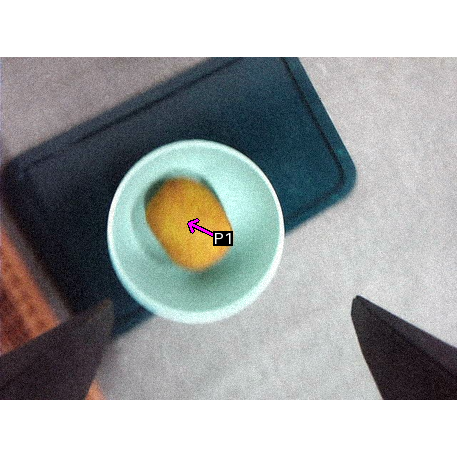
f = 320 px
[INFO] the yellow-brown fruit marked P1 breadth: 5.5 centimetres
